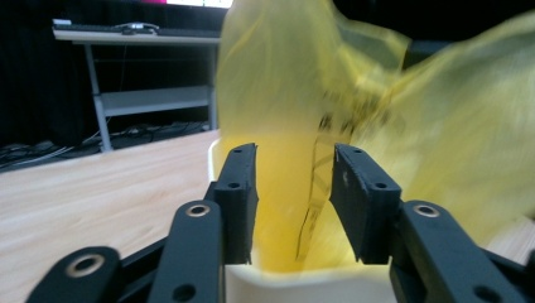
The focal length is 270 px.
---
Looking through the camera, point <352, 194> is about 0.09 meters away.
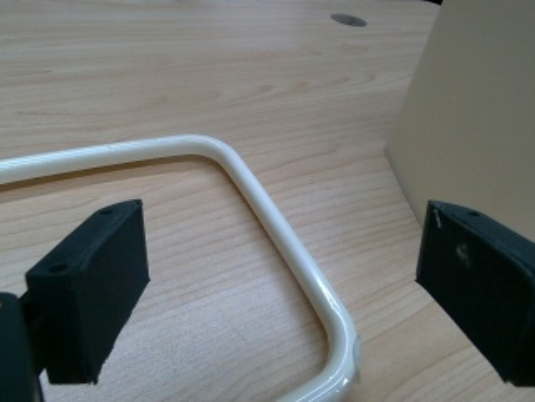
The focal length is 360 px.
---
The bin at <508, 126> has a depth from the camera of 0.16 meters.
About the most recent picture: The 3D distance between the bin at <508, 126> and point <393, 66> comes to 0.26 meters.
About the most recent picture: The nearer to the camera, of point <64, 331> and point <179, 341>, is point <64, 331>.
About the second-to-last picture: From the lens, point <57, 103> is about 1.63 meters away.
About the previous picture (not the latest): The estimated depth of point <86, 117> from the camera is 1.74 meters.
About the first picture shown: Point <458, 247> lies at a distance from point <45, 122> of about 2.16 meters.
